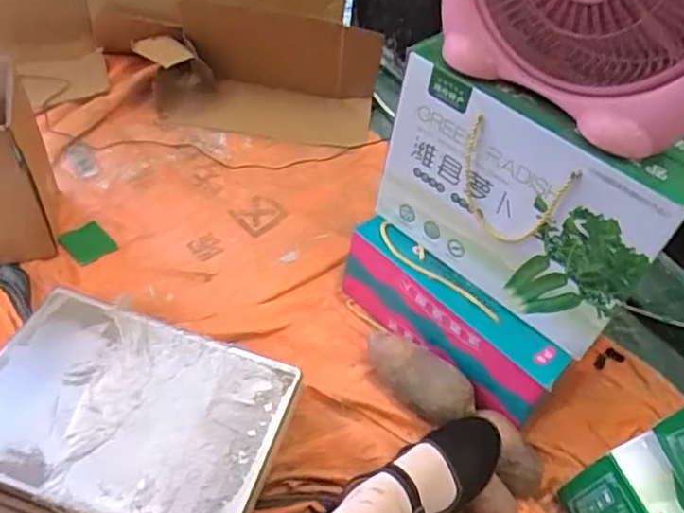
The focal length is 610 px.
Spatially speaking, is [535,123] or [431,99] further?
[431,99]

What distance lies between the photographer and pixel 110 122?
1176 mm

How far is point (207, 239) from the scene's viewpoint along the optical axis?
1.03m

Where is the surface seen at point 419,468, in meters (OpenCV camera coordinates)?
(0.088, 0.238, 0.691)

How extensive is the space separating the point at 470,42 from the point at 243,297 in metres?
0.49

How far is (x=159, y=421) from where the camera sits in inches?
27.41

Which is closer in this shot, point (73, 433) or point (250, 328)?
point (73, 433)

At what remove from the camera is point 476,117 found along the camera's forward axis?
0.68 meters

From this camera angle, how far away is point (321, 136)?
4.043ft

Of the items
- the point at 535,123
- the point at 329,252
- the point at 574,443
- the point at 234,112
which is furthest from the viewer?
the point at 234,112

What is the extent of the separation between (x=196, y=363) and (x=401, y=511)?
293mm

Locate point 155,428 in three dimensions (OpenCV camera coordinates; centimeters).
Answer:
(-20.6, 18.9, 69.2)

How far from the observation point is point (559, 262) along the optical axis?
71.0 cm

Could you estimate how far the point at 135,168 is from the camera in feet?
3.69

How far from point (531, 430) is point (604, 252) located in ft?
0.99

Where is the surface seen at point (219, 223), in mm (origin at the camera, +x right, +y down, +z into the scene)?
(-209, -56, 1054)

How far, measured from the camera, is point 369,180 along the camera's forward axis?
1.11m

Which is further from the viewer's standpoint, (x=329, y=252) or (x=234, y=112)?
(x=234, y=112)

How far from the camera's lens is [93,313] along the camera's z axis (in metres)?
0.78

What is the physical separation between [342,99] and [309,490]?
83.3 cm

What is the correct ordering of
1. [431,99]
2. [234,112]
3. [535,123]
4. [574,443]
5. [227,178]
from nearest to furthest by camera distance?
1. [535,123]
2. [431,99]
3. [574,443]
4. [227,178]
5. [234,112]

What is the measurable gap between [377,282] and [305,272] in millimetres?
137

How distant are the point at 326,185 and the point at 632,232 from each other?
603mm
